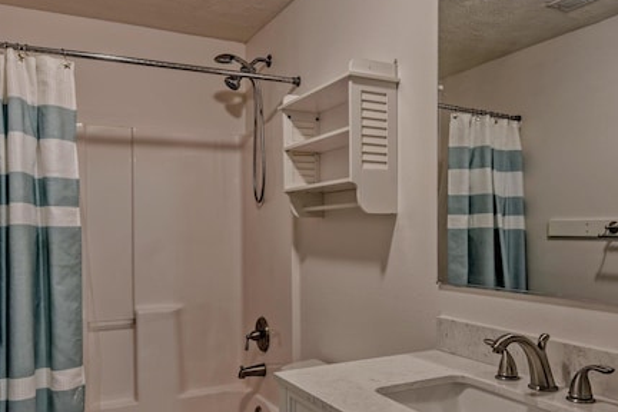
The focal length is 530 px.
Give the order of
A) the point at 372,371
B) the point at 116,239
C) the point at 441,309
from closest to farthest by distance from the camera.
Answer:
the point at 372,371 < the point at 441,309 < the point at 116,239

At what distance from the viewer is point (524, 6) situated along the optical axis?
1.42 m

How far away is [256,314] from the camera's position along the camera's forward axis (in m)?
2.95

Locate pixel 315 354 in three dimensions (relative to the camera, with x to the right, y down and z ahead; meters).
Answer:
(0.03, 0.67, 2.32)

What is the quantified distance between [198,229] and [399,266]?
1646mm

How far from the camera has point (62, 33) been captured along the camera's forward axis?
286 centimetres

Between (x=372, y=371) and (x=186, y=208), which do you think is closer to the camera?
(x=372, y=371)

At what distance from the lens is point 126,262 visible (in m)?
2.92

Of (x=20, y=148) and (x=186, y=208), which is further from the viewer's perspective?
(x=186, y=208)

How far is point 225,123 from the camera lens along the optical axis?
323 centimetres

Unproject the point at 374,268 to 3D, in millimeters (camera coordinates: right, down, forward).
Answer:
(242, 231, 1921)

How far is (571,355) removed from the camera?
1182mm

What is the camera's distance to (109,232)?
9.50 ft

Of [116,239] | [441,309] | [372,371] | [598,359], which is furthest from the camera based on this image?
[116,239]

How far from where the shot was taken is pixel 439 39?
5.38 ft

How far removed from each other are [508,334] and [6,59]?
6.56 feet

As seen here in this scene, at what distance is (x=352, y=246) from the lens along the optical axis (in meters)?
2.06

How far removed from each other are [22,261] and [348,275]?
1.22 meters

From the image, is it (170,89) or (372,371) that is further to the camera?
(170,89)

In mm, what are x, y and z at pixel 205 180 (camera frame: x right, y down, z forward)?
(-610, -144, 3161)

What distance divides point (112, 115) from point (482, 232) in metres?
2.20

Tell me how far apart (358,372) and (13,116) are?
1.58 meters

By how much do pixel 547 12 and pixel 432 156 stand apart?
507 millimetres
